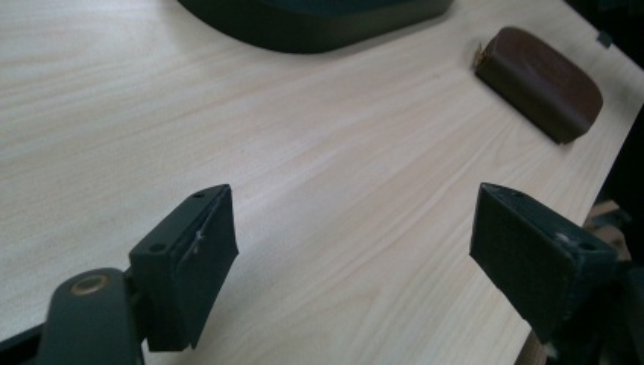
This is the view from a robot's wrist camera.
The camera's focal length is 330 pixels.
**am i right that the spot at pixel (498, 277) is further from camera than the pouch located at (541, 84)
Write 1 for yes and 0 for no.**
0

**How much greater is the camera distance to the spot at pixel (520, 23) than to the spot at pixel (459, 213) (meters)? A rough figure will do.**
The spot at pixel (520, 23) is 0.18 metres farther back.

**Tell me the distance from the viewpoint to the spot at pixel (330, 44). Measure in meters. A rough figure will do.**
It's roughly 0.22 metres from the lens.

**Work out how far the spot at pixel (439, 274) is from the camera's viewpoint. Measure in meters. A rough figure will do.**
Estimated at 0.17 metres.

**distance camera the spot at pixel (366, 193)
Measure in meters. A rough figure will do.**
0.18 metres from the camera.

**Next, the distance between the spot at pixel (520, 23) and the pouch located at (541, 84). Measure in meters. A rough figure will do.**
About 0.17 metres, straight-line.

